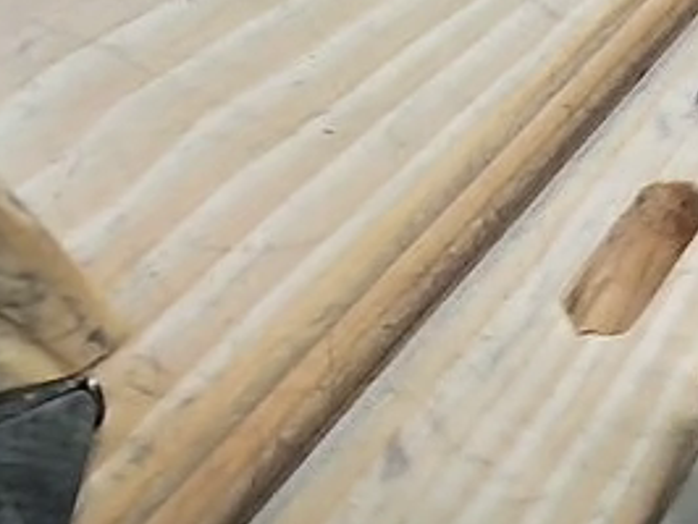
Measured from the camera, the seat board near (329, 61) is fourteen centimetres away.
Pixel (158, 292) lies at roughly eleven centimetres from the camera.
The distance separating pixel (397, 56) and the seat board near (329, 61) is roughly one centimetre.
The distance from pixel (295, 389) to pixel (505, 64) is six centimetres.
